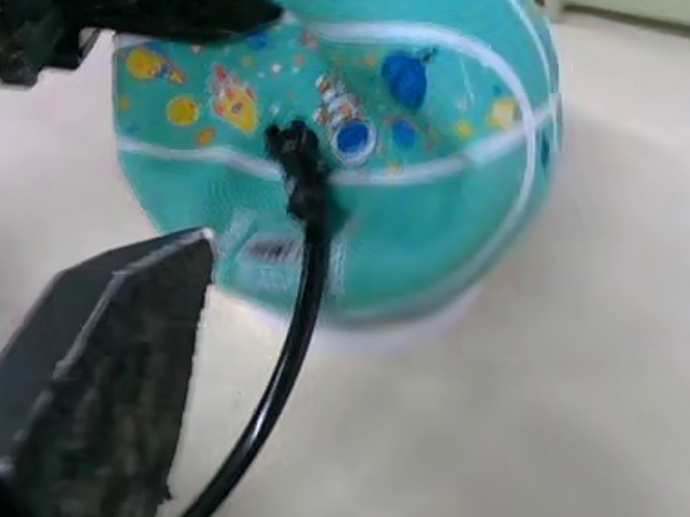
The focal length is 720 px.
The actual distance between the spot at (44,295) and the spot at (490,338) is close to 0.239 meters.
The offset in depth of the spot at (490,207) relative to the spot at (150,318) is 0.152 meters.
The spot at (338,307) sits 0.258 meters from the camera.
